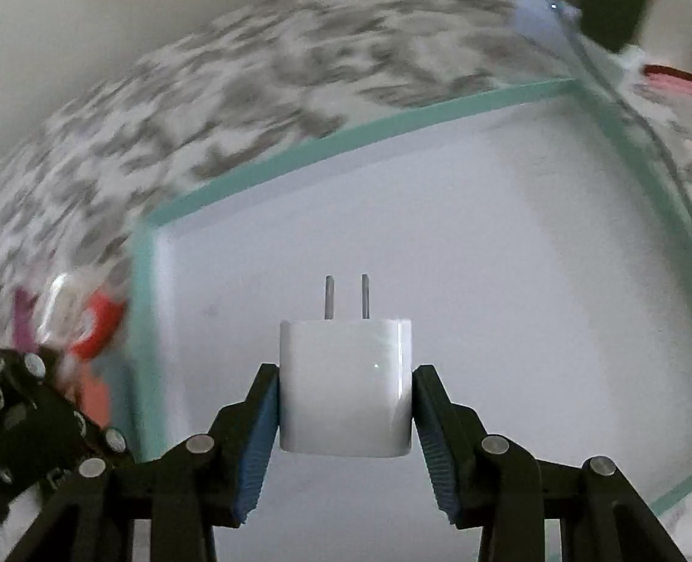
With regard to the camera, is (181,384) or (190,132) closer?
(181,384)

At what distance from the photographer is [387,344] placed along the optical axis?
0.329ft

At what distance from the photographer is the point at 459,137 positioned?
0.208 meters

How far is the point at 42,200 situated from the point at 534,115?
47.0cm

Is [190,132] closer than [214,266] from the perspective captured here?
No

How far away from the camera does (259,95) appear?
10.57 inches

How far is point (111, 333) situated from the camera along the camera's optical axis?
0.215 meters

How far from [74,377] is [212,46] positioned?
349 millimetres

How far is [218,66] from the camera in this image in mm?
305

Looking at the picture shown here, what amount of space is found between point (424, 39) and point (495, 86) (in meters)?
0.081

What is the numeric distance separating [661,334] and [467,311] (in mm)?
112

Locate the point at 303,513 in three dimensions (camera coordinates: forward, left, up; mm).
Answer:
(152, 20, -111)

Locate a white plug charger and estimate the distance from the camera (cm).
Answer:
[344, 387], 9.8 cm

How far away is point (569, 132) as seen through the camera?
0.196 meters

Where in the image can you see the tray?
(336, 133)

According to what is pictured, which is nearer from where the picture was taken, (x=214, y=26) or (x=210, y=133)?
(x=210, y=133)

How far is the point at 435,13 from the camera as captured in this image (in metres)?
0.273

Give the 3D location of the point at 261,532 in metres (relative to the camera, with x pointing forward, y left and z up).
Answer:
(0.152, 0.042, -0.125)

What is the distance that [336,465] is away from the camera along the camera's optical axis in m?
0.159
